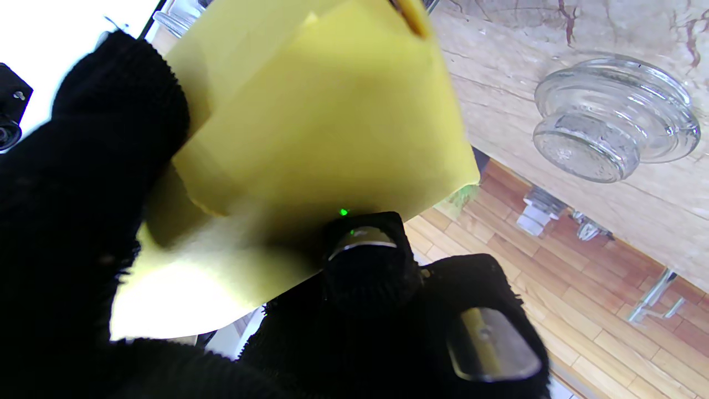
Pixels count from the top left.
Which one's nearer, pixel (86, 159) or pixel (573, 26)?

pixel (86, 159)

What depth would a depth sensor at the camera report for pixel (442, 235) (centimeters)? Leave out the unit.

57.4

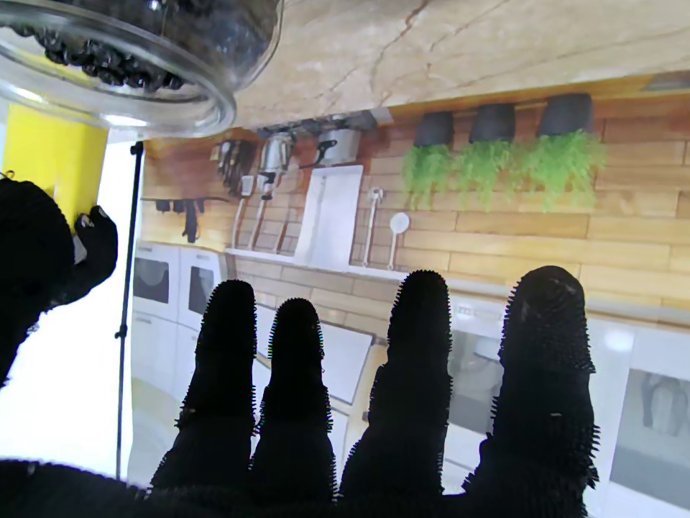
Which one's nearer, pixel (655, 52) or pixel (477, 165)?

pixel (655, 52)

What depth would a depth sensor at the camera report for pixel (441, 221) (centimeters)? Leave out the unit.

56.8

